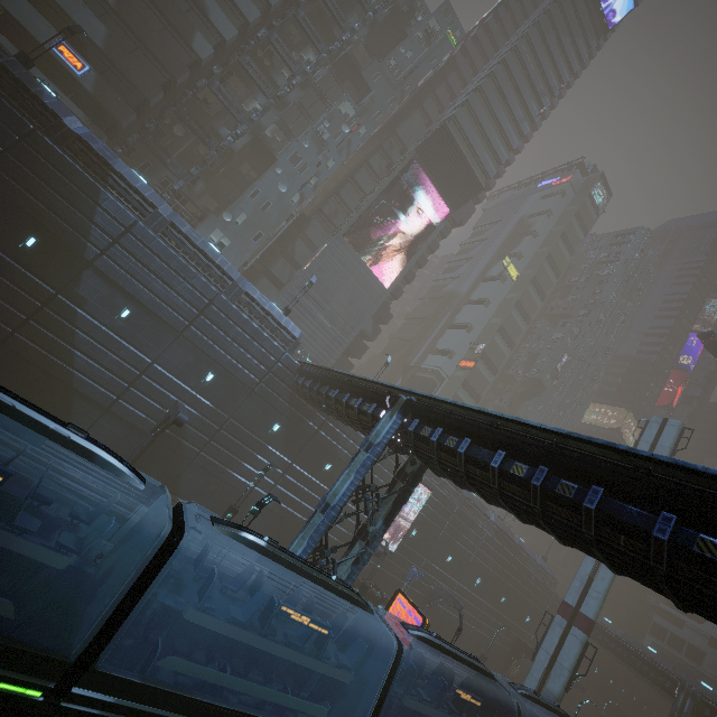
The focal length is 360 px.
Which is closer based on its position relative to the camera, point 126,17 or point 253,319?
point 253,319

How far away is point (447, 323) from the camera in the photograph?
219ft

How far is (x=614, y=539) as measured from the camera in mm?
7844

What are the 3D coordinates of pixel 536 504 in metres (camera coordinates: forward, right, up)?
(9.39, 4.65, -3.83)

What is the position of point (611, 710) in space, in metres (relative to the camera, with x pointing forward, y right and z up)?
(54.62, 38.49, -53.69)

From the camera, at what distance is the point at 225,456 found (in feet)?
81.4

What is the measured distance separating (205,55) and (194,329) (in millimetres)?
25100

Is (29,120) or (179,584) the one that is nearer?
(179,584)

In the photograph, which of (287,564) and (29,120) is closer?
(287,564)

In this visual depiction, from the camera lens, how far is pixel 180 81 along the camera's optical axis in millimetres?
30297

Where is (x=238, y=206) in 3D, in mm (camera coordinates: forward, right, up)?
(35562, -11947, 15058)

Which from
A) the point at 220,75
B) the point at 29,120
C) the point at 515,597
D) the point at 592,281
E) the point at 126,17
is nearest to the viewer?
the point at 29,120

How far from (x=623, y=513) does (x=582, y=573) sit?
25.5m

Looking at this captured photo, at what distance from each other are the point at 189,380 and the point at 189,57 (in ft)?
91.2

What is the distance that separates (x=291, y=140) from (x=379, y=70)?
14853mm

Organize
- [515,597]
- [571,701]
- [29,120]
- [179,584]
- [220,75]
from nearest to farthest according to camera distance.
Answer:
[179,584]
[29,120]
[220,75]
[515,597]
[571,701]

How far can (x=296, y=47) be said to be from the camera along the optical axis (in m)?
36.9

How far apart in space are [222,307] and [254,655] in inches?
747

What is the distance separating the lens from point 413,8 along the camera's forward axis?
142ft

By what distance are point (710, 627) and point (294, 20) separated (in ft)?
369

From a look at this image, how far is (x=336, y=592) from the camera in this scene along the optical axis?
423 inches

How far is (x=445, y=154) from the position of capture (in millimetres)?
43156

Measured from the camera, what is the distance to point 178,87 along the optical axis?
30938 millimetres
